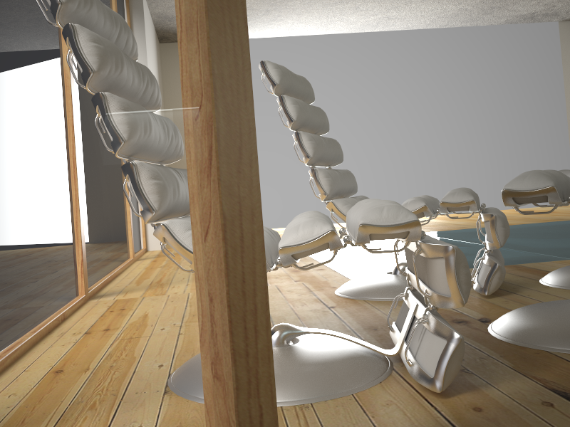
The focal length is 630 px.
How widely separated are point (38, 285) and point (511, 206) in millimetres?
1301

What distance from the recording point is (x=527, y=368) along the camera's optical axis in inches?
56.6

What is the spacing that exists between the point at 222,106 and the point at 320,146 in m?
1.75

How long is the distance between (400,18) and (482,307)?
610 centimetres

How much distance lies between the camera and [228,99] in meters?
0.81

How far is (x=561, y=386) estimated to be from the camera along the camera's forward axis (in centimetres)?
131

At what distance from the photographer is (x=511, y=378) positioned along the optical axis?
54.1 inches

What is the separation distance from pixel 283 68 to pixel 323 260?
1629 mm

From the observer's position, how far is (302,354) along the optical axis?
1461 millimetres

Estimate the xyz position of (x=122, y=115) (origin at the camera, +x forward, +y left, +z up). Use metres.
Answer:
(0.69, 0.18, 0.11)

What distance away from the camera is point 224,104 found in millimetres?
806

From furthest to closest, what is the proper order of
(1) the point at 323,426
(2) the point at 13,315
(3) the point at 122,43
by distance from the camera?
(1) the point at 323,426, (3) the point at 122,43, (2) the point at 13,315

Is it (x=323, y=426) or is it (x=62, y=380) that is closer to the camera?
(x=62, y=380)

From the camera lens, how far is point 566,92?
8482mm

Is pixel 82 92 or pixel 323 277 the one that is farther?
pixel 323 277

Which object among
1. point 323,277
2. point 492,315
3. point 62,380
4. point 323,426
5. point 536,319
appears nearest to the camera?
point 62,380

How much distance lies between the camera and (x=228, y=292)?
31.5 inches

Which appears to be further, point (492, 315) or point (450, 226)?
point (450, 226)

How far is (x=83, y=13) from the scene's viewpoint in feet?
2.16

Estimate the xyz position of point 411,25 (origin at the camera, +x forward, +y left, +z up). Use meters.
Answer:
(7.98, -1.61, 2.40)

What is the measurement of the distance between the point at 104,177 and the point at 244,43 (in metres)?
0.29

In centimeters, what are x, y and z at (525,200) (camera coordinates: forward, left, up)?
(158, -59, 3)

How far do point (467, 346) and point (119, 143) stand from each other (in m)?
1.25
